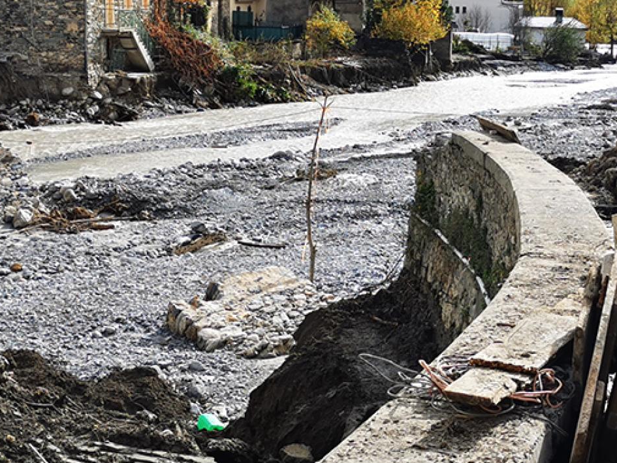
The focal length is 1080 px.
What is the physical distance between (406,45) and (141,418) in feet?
163

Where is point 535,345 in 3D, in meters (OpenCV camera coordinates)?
(1.07, 0.54, 5.15)

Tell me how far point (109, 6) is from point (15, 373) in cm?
3074

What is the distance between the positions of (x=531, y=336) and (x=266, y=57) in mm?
41208

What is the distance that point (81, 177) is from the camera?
23448 millimetres

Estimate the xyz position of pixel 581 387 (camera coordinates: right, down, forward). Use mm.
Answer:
(1234, 706, 4934)

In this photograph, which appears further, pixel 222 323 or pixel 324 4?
pixel 324 4

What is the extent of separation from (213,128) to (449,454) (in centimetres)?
3106

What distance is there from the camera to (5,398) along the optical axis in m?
7.85

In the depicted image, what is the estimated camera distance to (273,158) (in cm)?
2699

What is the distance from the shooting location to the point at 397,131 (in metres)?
34.5

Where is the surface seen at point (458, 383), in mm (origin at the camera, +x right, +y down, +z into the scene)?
(654, 660, 4741)

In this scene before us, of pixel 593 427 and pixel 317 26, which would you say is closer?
pixel 593 427

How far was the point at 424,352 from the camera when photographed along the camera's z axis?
384 inches

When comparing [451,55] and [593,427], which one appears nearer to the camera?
[593,427]

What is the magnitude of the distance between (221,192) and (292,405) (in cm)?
1401

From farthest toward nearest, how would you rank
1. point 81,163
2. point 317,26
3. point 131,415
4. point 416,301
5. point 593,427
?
1. point 317,26
2. point 81,163
3. point 416,301
4. point 131,415
5. point 593,427

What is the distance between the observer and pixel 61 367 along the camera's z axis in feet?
36.9

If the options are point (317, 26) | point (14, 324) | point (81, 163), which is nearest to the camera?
point (14, 324)

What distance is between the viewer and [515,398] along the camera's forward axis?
15.4 ft

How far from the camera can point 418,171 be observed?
12.7 m

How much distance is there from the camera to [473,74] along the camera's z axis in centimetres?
6381

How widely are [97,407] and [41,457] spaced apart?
161 cm
